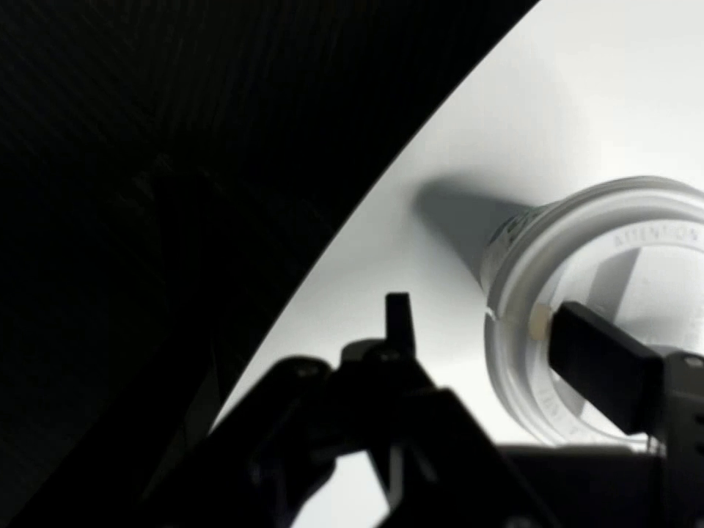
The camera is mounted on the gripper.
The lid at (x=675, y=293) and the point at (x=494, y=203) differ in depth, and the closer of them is the lid at (x=675, y=293).
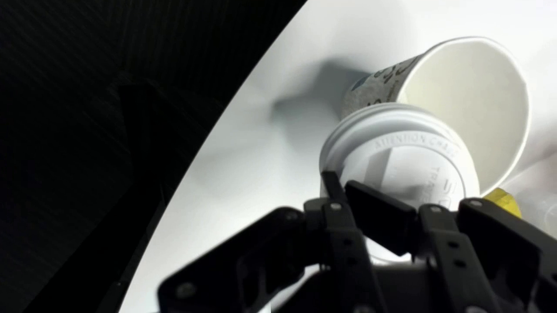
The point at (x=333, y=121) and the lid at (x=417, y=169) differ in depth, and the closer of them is the lid at (x=417, y=169).
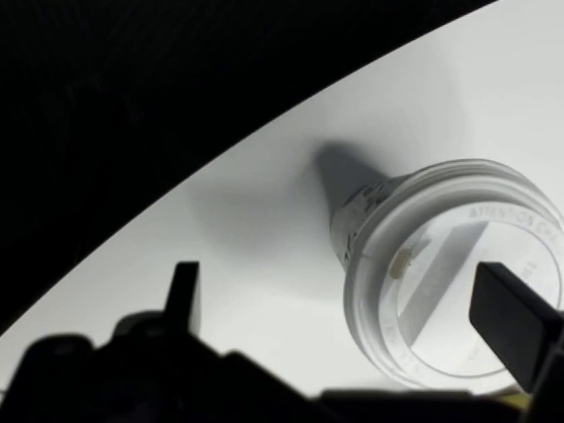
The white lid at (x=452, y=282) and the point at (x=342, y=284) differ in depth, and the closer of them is the white lid at (x=452, y=282).
